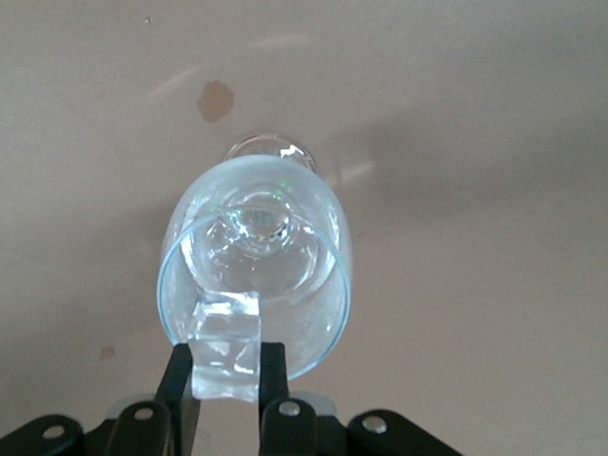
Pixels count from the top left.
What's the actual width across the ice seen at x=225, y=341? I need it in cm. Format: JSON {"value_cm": 2.1}
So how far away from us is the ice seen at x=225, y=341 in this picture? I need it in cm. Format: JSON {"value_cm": 15.2}
